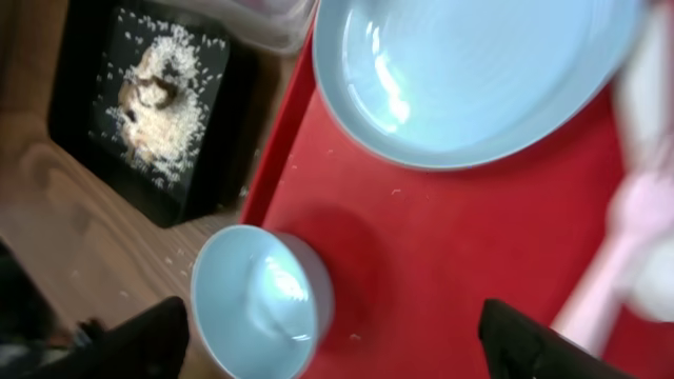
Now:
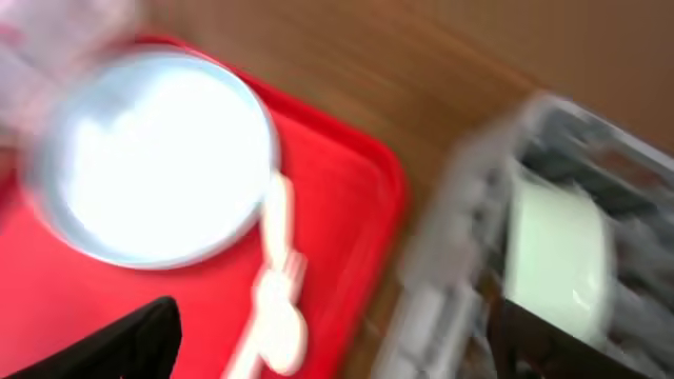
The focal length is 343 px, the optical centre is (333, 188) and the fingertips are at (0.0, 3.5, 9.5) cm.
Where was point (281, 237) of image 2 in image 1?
[655, 116]
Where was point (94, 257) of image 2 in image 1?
[375, 154]
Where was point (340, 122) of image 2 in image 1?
out of view
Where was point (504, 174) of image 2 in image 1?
out of view
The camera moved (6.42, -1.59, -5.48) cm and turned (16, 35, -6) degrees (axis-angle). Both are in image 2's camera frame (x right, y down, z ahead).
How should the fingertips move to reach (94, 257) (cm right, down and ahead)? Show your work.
Same point in image 1: (375, 154)
Lens distortion: too large to triangulate
Depth ≈ 25.5 cm
Right of the camera ≈ -18.0 cm
Down from the camera ≈ 5.2 cm
From the fingertips = (right, down, depth) - fingertips = (-18.0, 5.2, 25.5) - (0.0, 3.5, 9.5) = (-18.0, 1.7, 16.0) cm
Is that point where the fingertips would close? no
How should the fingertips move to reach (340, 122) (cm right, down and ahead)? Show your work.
Same point in image 1: out of view, so can't triangulate
Depth ≈ 31.5 cm
Right of the camera = (x - centre x) · depth / focal length = (340 - 333) · 31.5 / 343 = 0.6 cm
Down from the camera = (y - centre y) · depth / focal length = (122 - 188) · 31.5 / 343 = -6.1 cm
From the fingertips = (right, down, depth) - fingertips = (0.6, -6.1, 31.5) - (0.0, 3.5, 9.5) = (0.6, -9.6, 22.0) cm
Is that point where the fingertips would close? no
